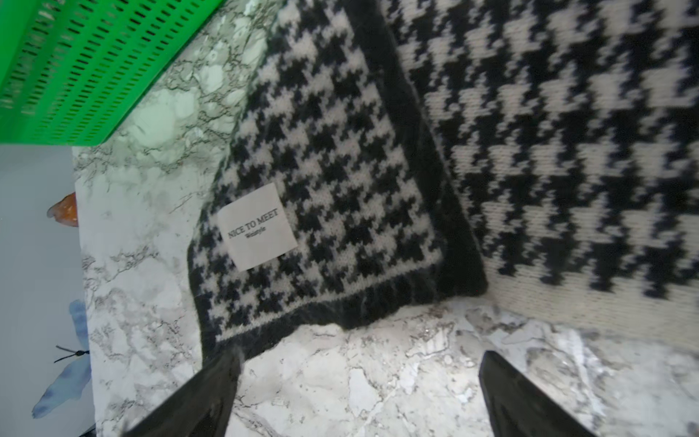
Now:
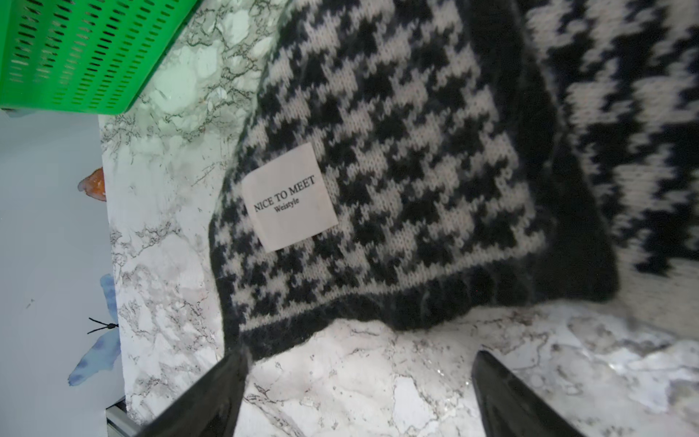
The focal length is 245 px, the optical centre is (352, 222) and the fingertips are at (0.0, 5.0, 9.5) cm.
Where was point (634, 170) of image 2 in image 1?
[492, 205]
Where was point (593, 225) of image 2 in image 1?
[468, 243]
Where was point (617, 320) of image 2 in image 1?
[489, 308]
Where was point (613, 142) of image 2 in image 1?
[479, 186]
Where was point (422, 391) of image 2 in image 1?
[370, 378]
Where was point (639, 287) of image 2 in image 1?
[501, 285]
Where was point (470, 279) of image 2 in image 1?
[395, 285]
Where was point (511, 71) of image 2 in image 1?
[413, 136]
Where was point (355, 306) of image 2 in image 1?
[314, 312]
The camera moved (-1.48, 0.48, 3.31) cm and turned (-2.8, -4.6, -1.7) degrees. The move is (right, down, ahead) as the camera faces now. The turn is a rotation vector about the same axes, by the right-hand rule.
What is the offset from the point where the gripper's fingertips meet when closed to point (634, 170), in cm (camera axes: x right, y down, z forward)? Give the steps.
Same point in image 1: (492, 205)
Lens distortion: small
Without the rotation = (492, 205) rotated by (2.8, 4.6, 1.7) degrees = (521, 196)
Disparity in x = 521 - 634 = -113 px
Pixels from centre = 521 - 352 = 169 px
Depth = (focal length · move right - pixels from centre · move ahead) / disparity = (245 · (-1.48) - 169 · 3.31) / (-113) = (-362.6 - 559.39) / (-113) = -921.99 / (-113) = 8.2 cm
Right of the camera = (x - centre x) · depth / focal length = (634 - 352) · 8.2 / 245 = 9.4 cm
Down from the camera = (y - centre y) · depth / focal length = (170 - 222) · 8.2 / 245 = -1.7 cm
From the fingertips = (right, down, depth) - fingertips = (9.4, -1.7, 8.2) - (0.0, 5.0, 9.5) = (9.4, -6.7, -1.3) cm
Between the fingers? no
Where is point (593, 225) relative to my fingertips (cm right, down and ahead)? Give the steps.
Same point in image 1: (468, 243)
Lens distortion: small
Without the rotation = (468, 243) rotated by (2.8, 4.6, 1.7) degrees = (492, 235)
Disparity in x = 492 - 593 = -101 px
Pixels from centre = 492 - 352 = 140 px
Depth = (focal length · move right - pixels from centre · move ahead) / disparity = (245 · (-1.48) - 140 · 3.31) / (-101) = (-362.6 - 463.4) / (-101) = -826 / (-101) = 8.2 cm
Right of the camera = (x - centre x) · depth / focal length = (593 - 352) · 8.2 / 245 = 8.1 cm
Down from the camera = (y - centre y) · depth / focal length = (225 - 222) · 8.2 / 245 = 0.1 cm
From the fingertips = (right, down, depth) - fingertips = (8.1, 0.1, 8.2) - (0.0, 5.0, 9.5) = (8.1, -4.9, -1.3) cm
Between the fingers? no
